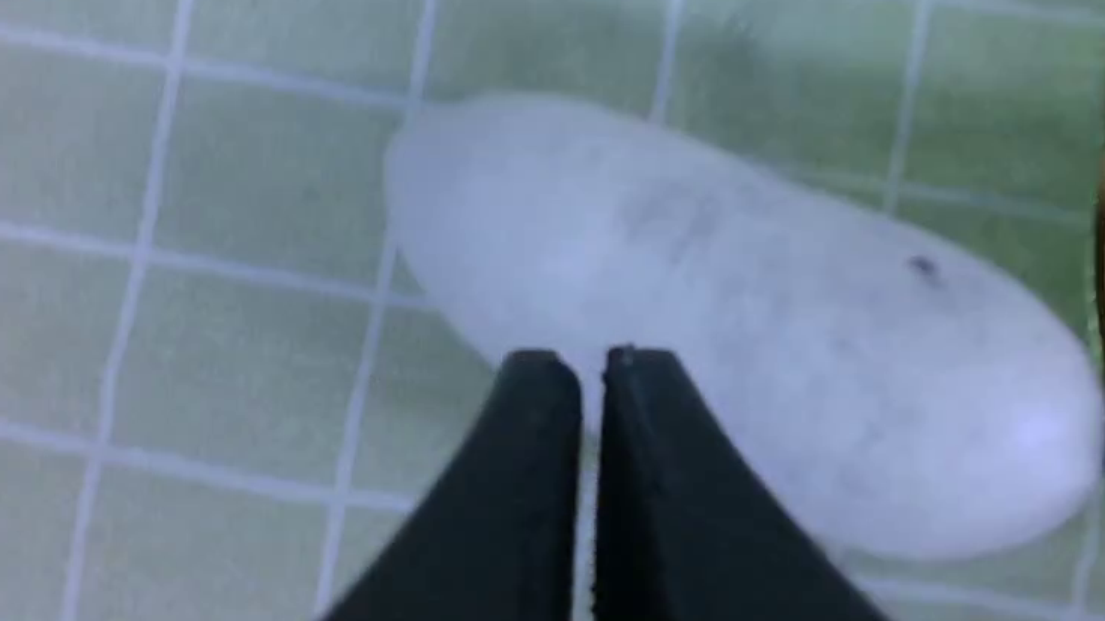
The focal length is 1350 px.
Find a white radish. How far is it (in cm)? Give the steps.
Location: (892, 373)
Endpoints: (387, 154), (1093, 489)
Apparent size = sqrt((1093 - 387)^2 + (489 - 154)^2) = 781 px
Actual size: about 12.8 cm
Distance from the camera = focal length * actual size / apparent size = 1350 * 12.8 / 781 = 22.1 cm
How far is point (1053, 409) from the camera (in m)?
0.210
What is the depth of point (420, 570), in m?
0.081
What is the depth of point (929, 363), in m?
0.208
